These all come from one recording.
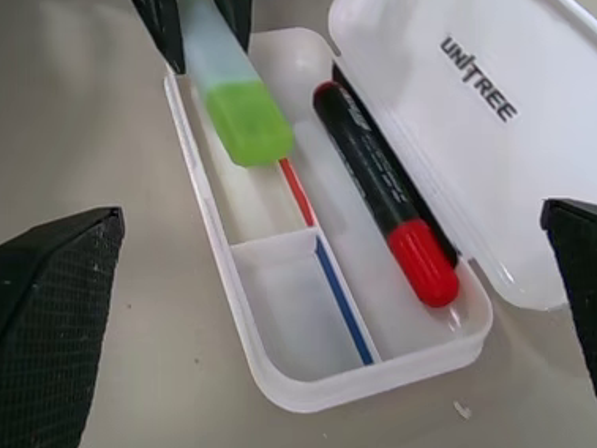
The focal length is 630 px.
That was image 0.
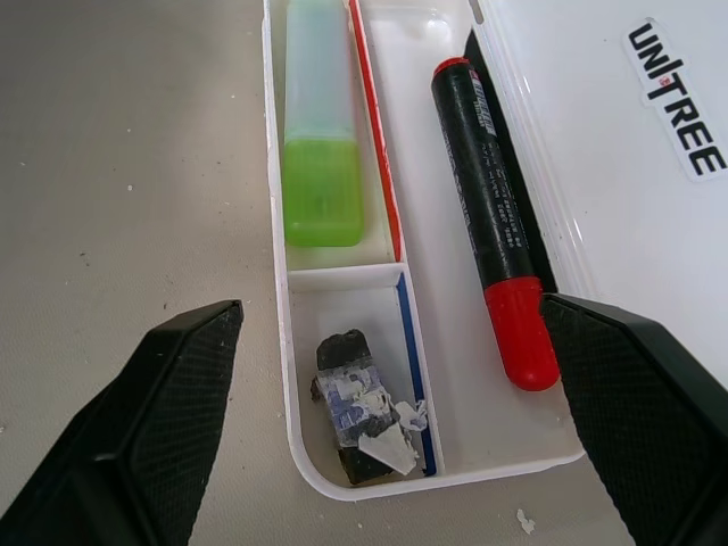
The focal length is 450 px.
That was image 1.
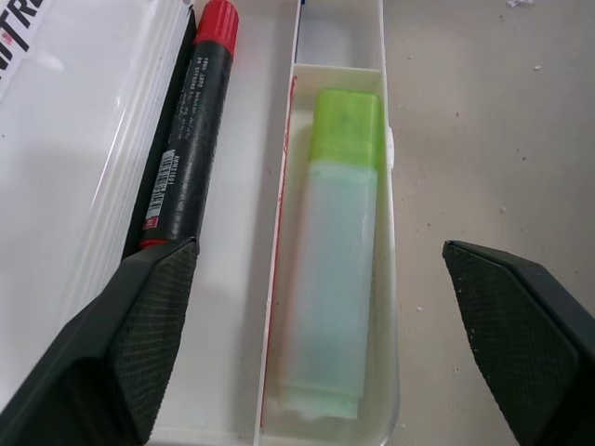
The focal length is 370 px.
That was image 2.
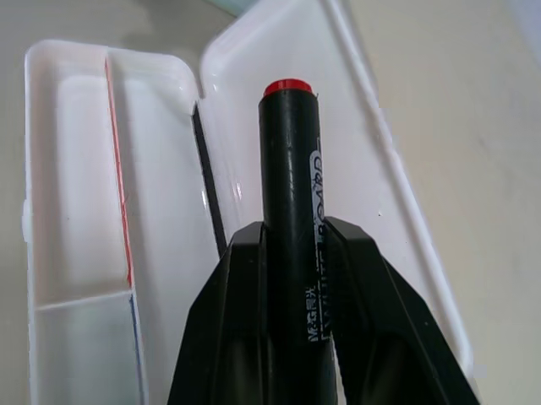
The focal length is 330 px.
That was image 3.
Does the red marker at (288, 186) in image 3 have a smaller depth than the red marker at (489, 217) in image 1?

yes

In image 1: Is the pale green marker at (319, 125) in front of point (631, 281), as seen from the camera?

no

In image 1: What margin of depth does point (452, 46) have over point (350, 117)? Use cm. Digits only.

3.2

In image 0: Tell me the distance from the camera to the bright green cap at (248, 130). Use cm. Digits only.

25.7

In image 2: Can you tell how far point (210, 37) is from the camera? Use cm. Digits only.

15.1

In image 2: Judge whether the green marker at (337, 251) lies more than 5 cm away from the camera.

yes

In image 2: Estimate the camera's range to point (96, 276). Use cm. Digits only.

10.9

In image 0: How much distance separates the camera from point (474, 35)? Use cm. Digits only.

24.6

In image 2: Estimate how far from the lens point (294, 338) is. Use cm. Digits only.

10.8

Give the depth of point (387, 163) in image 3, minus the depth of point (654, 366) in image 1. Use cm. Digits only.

6.7

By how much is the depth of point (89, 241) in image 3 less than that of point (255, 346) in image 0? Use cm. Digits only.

4.9

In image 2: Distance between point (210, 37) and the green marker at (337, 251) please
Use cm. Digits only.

10.5

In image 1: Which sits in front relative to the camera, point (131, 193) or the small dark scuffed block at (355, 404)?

small dark scuffed block at (355, 404)

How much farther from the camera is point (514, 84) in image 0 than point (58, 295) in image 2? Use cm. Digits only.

12.9

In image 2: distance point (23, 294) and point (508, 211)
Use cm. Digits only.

15.8

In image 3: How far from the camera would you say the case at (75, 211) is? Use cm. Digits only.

16.3

